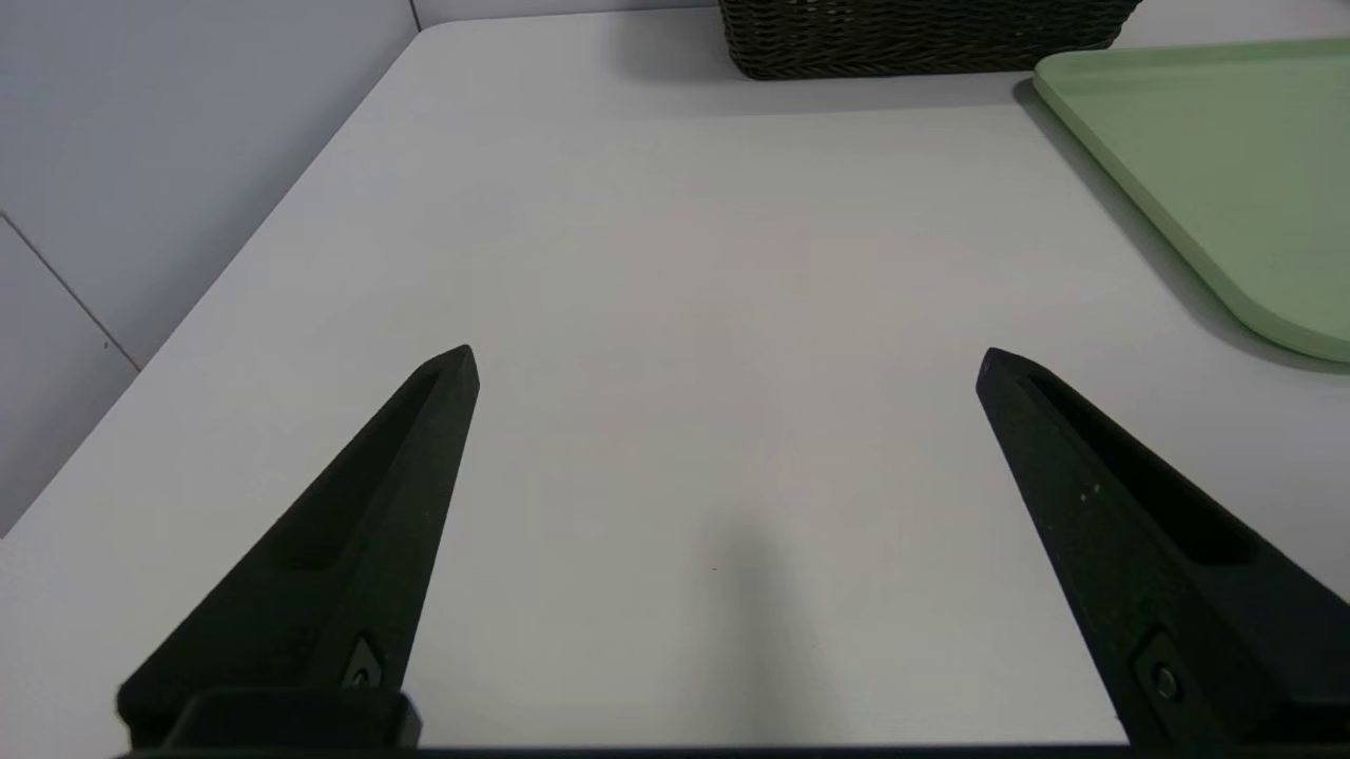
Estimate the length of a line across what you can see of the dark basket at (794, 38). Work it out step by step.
True size ≈ 23.4 cm
Edges: (727, 39), (1113, 39)
Size in pixels = 1113 − 727 = 386 px
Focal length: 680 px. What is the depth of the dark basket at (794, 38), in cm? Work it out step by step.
Depth = focal length × true size / size in pixels = 680 × 23.4 / 386 = 41.2 cm
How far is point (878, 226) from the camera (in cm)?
31.4
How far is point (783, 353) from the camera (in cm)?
25.9
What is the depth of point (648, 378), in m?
0.255
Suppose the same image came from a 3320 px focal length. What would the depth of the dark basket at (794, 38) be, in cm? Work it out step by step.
Depth = focal length × true size / size in pixels = 3320 × 23.4 / 386 = 201.3 cm
